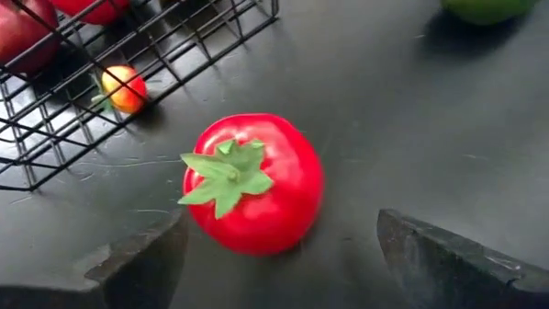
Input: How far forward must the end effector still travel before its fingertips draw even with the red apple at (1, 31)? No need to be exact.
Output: 14 cm
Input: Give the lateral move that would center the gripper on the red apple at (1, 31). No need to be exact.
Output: left 20 cm
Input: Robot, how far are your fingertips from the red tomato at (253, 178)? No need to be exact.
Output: 2 cm
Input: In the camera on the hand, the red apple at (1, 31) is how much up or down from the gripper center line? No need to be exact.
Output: up 8 cm
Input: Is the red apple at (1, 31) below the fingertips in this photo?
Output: no
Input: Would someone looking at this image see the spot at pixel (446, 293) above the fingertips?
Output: no
